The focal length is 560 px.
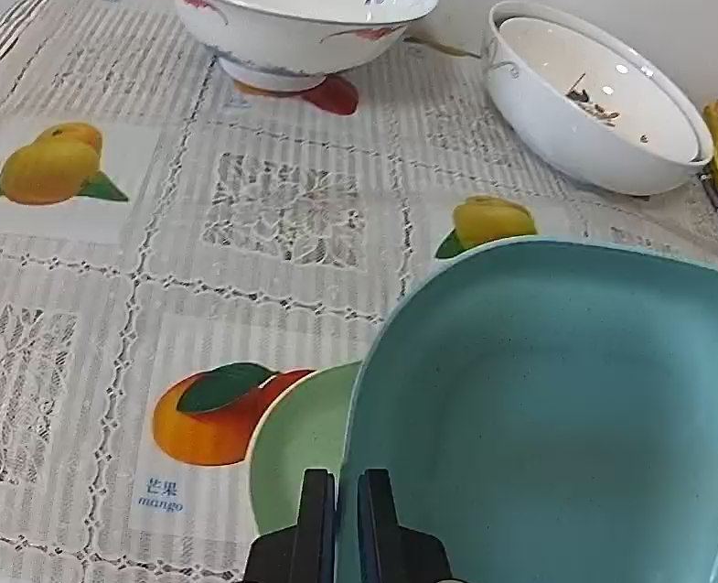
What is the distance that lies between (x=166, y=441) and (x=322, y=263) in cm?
11.3

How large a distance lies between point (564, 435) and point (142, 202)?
0.218 meters

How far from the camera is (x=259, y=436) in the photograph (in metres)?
0.180

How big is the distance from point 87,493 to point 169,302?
9.0 centimetres

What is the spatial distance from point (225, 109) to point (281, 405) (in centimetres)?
20.6

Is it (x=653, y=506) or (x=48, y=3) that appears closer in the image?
(x=653, y=506)

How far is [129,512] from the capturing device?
18.1cm

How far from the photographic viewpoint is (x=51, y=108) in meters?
0.286

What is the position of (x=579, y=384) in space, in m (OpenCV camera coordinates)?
(0.065, 0.026, 0.154)

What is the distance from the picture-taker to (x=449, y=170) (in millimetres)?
342

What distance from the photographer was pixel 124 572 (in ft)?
0.550

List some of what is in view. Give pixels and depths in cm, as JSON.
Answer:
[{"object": "teal plate", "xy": [572, 440], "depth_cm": 15.4}, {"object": "blue-patterned bowl", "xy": [294, 1], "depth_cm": 38.1}, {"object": "tabletop", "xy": [59, 294], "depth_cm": 22.2}, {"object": "pale green plate", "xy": [297, 440], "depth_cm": 19.4}]

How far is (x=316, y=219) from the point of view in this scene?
0.286 m

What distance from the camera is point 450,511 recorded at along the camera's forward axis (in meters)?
0.145

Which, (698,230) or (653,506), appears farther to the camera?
(698,230)

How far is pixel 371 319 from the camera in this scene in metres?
0.260

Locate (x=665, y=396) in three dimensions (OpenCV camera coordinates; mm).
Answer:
(96, 31, 155)
